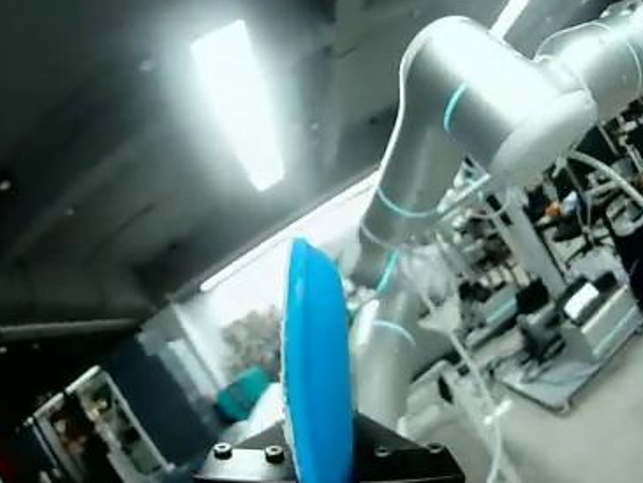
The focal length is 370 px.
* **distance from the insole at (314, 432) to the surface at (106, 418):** 4.9 metres.
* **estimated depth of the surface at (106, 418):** 3.6 metres.
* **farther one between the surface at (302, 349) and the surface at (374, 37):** The surface at (374, 37).
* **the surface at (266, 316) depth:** 5.1 metres.
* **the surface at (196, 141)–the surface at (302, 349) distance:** 3.8 metres.
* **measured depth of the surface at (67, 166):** 2.6 metres.
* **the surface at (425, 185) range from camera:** 0.4 metres.
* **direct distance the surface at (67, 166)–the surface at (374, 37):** 3.1 metres.
